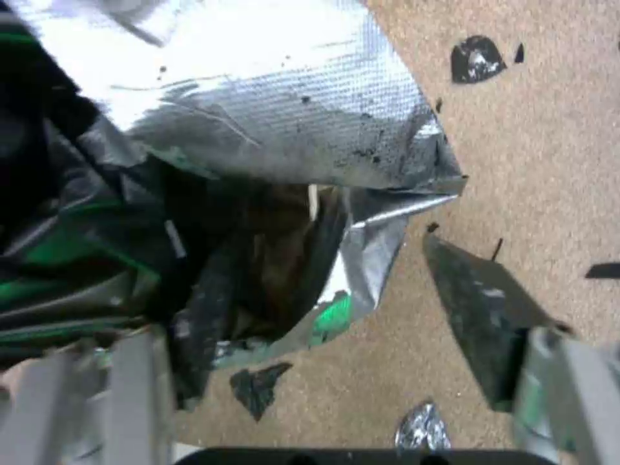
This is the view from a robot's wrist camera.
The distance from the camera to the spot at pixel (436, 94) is 40.1 cm.
